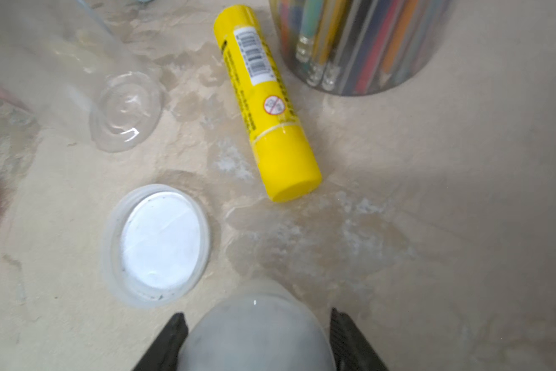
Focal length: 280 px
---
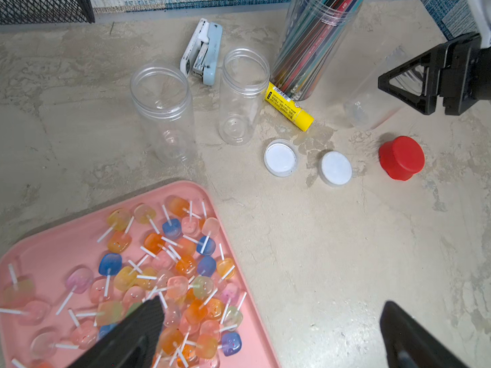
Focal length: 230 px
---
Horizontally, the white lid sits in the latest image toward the right.
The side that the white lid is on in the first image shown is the left.
